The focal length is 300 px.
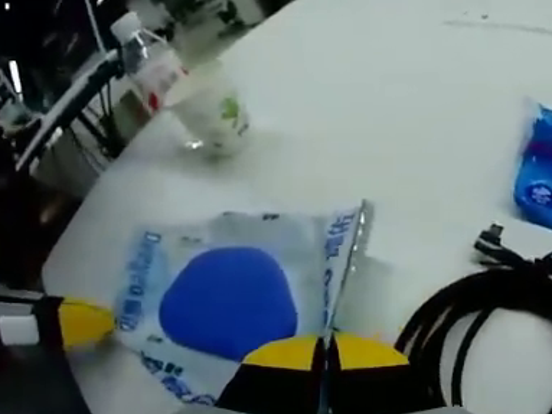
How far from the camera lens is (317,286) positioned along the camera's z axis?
154mm

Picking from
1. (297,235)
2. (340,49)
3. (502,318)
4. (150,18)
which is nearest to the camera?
(502,318)

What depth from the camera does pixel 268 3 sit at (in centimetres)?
268.7

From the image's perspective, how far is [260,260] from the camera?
184 mm

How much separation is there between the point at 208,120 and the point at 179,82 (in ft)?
0.22

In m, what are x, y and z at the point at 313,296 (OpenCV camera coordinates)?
(0.018, 0.046, 0.151)

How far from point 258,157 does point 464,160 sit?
17.9 cm

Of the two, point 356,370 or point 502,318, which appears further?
point 502,318

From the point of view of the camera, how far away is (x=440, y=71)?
0.805 feet

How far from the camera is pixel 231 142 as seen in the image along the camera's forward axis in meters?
0.29

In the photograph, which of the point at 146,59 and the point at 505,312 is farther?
the point at 146,59

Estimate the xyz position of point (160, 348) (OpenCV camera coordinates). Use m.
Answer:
(-0.084, 0.100, 0.190)

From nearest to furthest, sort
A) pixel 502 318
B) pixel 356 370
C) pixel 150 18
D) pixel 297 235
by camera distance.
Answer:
1. pixel 356 370
2. pixel 502 318
3. pixel 297 235
4. pixel 150 18

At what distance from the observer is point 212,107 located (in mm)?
261

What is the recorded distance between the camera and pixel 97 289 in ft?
0.93

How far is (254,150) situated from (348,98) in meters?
0.10

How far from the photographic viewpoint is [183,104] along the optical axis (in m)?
0.25

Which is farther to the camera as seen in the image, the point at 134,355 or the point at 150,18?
the point at 150,18

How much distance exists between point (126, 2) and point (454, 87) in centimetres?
505.3

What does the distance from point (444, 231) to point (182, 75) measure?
0.965 feet

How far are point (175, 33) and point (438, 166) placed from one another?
4532 mm

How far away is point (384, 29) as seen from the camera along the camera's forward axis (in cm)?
35.2

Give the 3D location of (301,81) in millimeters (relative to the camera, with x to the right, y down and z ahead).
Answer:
(28, -150, 344)
